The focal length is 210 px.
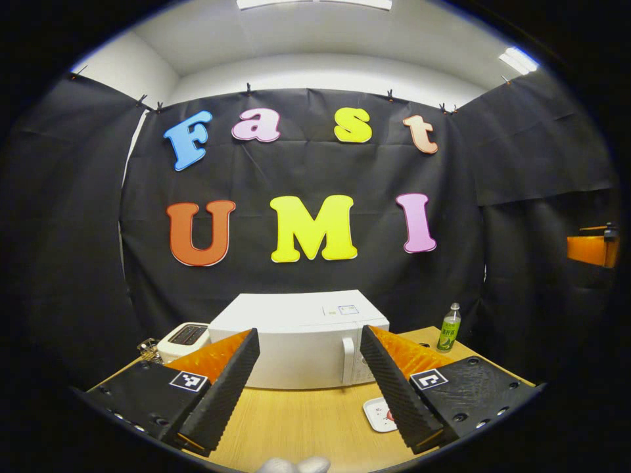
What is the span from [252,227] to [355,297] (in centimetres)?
48.5

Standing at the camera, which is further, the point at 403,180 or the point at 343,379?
the point at 403,180

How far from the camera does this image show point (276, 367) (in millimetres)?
369

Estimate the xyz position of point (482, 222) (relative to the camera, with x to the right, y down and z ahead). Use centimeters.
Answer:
(80.6, -8.3, 77.8)

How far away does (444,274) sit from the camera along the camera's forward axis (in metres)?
0.80

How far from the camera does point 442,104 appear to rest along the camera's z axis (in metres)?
0.89

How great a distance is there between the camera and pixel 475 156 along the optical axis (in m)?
0.78

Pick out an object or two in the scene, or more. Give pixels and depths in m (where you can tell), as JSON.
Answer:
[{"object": "wooden table", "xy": [302, 420]}, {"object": "white toaster", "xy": [183, 339], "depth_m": 0.404}, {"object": "green drink bottle", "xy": [449, 328], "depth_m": 0.474}, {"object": "white microwave oven", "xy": [298, 341], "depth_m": 0.367}]

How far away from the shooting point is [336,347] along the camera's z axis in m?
0.38

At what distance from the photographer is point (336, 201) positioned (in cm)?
84.0

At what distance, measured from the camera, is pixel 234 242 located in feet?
2.52

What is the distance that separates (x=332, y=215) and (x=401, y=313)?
1.853 ft

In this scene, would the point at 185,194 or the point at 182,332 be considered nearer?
the point at 182,332

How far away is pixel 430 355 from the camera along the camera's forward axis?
3.45 inches

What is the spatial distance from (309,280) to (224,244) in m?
0.37

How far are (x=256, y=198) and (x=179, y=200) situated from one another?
1.128 ft

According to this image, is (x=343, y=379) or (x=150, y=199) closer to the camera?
(x=343, y=379)

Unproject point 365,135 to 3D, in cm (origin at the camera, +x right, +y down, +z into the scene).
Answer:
(23.9, -54.8, 87.3)
